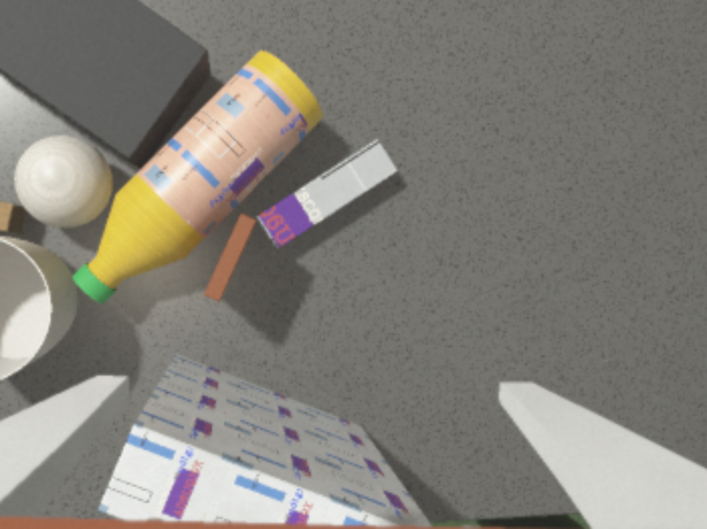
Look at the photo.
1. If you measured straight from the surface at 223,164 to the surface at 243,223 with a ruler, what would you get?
46 mm
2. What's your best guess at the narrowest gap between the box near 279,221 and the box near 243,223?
5 mm
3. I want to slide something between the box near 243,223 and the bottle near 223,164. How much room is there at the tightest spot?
8 mm
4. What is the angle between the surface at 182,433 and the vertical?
1°
